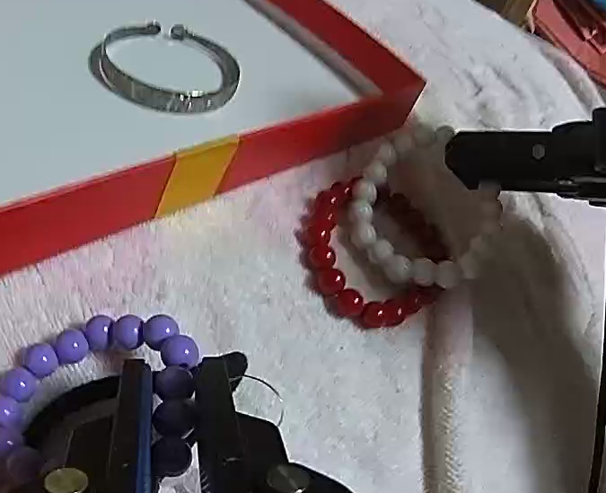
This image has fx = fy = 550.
Query: What is the distance between the camera and the point at (412, 345)?
Result: 7.5in
Query: Which is closer to where the photo was taken from, the point at (94, 159) or the point at (106, 303)?
Result: the point at (106, 303)
Query: Give me the depth of the point at (397, 414).
Result: 6.8in
Query: Depth order question: does the point at (11, 479) come after the point at (54, 120) going away from the camera? (Y/N)
Result: N
Query: How far is the point at (332, 250) from me, looking through this camera?
Result: 7.6in
Query: Report the point-to-point distance between the point at (54, 120) and the point at (332, 250).
Result: 4.5in
